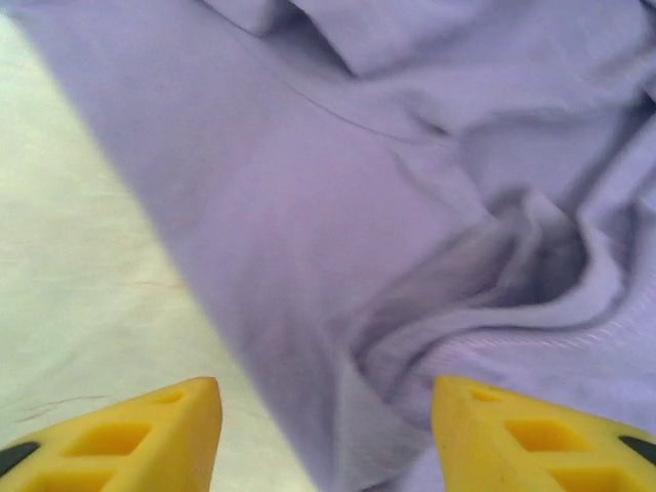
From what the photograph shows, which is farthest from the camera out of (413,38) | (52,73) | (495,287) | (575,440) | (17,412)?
(52,73)

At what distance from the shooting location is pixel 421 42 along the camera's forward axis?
6.83 inches

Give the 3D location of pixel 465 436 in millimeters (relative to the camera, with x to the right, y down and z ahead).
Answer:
(27, 35, 74)

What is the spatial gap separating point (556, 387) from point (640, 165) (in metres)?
0.087

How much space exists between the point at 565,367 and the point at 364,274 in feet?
0.254

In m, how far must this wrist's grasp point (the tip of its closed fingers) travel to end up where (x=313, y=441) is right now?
0.079

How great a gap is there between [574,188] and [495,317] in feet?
0.201

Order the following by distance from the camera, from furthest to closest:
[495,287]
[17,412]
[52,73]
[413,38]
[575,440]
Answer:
[52,73], [17,412], [413,38], [495,287], [575,440]

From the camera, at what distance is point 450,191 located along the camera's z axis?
161mm

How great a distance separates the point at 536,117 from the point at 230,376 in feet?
0.540

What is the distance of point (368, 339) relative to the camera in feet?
0.525

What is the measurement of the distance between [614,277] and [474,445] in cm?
10.4

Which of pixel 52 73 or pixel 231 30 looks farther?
pixel 52 73

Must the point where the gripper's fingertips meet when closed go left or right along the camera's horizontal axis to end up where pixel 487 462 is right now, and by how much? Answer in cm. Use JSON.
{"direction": "right", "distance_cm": 2.6}

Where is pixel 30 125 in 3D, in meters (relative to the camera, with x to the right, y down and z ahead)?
(-0.162, -0.068, 0.221)

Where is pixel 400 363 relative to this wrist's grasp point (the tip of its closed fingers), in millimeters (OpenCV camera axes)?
(27, 7, 53)

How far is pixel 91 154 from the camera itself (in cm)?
20.8

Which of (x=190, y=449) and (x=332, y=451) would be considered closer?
(x=190, y=449)

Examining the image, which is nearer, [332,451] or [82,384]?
[332,451]

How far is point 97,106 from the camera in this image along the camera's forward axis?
0.693ft

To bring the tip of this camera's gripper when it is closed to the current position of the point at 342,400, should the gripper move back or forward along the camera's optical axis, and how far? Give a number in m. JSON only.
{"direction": "forward", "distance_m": 0.055}

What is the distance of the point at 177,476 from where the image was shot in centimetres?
6.8

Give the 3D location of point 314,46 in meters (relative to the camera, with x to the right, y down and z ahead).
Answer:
(-0.004, -0.093, 0.185)

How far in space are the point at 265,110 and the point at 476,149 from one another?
0.095m

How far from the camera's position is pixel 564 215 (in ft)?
0.492

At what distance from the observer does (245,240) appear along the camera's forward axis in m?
0.179

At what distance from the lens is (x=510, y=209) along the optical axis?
15.5 cm
